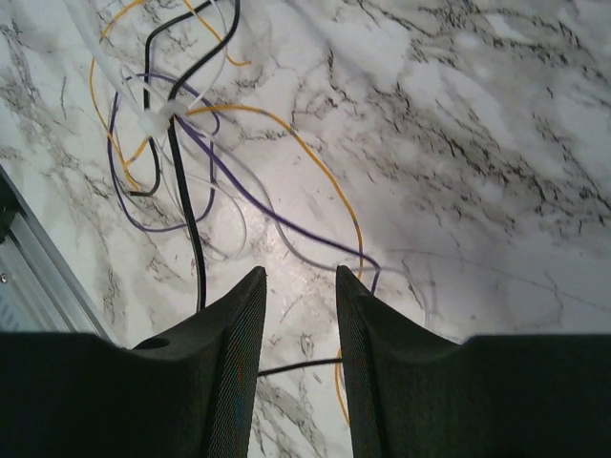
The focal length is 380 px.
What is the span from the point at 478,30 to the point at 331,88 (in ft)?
0.231

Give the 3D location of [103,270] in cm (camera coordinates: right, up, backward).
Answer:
(-15.3, -3.0, -28.1)

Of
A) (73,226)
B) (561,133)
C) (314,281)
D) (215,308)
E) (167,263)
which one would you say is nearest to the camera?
(215,308)

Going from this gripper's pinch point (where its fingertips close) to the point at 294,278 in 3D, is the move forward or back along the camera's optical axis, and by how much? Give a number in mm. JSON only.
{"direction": "forward", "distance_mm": 62}

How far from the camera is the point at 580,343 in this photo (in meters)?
0.033

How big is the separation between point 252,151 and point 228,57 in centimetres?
5.6

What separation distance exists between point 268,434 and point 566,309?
0.177 meters

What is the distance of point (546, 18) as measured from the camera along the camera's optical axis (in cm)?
15.0

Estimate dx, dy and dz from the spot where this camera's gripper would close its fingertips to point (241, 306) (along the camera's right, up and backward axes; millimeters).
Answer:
(-12, -2, 48)

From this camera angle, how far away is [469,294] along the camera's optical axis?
0.173 meters

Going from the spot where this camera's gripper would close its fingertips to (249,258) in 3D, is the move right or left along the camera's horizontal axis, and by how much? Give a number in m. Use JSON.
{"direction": "left", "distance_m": 0.028}

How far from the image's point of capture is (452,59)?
0.166m

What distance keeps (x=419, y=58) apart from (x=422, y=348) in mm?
146

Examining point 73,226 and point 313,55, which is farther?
point 73,226

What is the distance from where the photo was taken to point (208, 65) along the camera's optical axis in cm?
22.2

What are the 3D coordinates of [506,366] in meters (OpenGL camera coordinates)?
(0.017, -0.012, -0.033)

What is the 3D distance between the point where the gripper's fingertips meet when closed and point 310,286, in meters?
0.060

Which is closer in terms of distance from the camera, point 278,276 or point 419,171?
point 419,171

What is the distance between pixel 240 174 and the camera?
22.0 cm

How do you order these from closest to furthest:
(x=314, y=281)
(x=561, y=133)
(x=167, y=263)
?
(x=561, y=133) → (x=314, y=281) → (x=167, y=263)

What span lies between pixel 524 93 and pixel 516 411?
0.162 m

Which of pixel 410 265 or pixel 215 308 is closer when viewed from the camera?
pixel 215 308

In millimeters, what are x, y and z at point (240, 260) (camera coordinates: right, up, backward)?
(-40, -18, -226)

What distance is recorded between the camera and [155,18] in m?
0.236

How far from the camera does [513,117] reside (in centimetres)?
15.8

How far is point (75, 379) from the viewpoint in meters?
0.034
